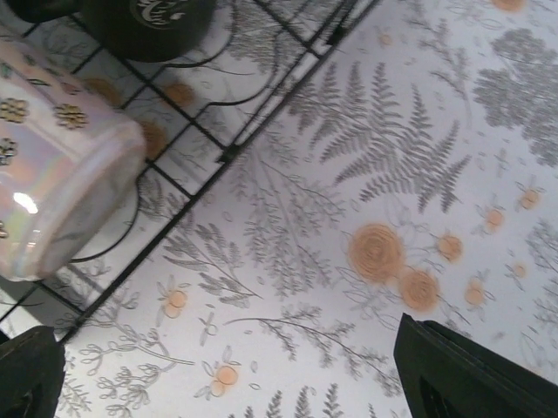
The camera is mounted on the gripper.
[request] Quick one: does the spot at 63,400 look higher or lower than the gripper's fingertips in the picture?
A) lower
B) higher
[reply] A
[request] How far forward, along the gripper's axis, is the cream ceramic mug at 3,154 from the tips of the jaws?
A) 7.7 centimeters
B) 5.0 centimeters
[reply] B
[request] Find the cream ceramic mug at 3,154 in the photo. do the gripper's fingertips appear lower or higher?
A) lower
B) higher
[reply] A
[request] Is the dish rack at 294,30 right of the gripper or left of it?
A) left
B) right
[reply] B
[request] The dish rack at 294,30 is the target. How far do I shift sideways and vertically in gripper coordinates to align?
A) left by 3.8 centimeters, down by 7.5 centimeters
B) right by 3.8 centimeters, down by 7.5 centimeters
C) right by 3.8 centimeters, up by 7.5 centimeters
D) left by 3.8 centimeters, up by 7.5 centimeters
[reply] C
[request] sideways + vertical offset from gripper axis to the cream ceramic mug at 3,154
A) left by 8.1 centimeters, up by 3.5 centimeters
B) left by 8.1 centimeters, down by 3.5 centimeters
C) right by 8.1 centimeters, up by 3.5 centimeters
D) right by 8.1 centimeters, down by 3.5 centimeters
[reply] A
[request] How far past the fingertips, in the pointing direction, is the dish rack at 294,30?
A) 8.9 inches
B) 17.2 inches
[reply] A
